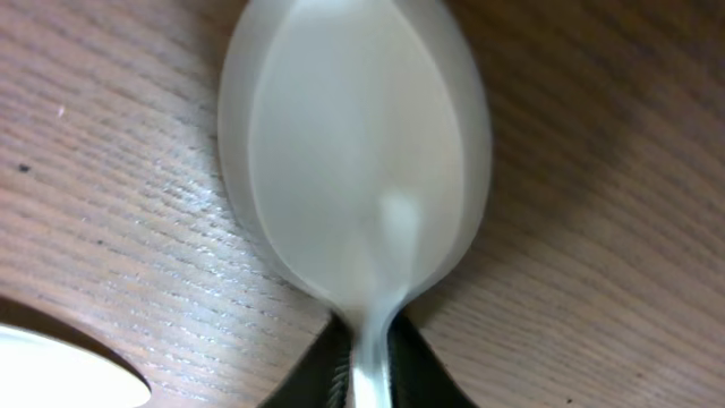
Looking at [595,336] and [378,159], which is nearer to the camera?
[378,159]

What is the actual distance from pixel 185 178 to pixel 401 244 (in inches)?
1.75

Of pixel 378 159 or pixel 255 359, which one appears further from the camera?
pixel 255 359

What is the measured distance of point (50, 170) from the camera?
69 millimetres

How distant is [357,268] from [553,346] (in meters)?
0.06

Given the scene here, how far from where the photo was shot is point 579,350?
4.01 inches

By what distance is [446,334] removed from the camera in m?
0.10

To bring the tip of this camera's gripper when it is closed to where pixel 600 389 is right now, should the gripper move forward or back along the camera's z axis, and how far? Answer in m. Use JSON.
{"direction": "forward", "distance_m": 0.018}

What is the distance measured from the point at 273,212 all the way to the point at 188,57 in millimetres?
30

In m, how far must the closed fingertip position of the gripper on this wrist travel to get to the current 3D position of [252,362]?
0.03

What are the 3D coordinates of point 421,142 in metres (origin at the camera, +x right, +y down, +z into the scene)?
(0.010, -0.011, 0.064)

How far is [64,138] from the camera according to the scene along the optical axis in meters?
0.07

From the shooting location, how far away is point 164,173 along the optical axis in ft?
0.23

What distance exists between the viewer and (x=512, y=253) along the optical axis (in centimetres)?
8.1

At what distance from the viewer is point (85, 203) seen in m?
0.07

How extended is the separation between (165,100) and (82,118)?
0.02 m

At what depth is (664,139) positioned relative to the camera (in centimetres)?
6.7

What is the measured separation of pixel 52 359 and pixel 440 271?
106 mm

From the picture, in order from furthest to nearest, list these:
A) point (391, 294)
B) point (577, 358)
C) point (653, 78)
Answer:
point (577, 358)
point (391, 294)
point (653, 78)

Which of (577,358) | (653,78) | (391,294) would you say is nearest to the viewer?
(653,78)

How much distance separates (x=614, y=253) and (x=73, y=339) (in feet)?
0.45

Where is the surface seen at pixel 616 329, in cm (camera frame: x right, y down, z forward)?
(6.7, 3.3, 9.7)

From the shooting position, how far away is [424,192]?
7.0cm

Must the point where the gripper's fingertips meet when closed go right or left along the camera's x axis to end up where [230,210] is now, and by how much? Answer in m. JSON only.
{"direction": "left", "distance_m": 0.026}

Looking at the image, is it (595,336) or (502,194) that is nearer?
(502,194)

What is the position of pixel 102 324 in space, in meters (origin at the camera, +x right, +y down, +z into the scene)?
(-0.068, 0.031, 0.094)

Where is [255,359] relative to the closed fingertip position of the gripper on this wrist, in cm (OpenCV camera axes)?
(-3.0, 1.0, 0.8)
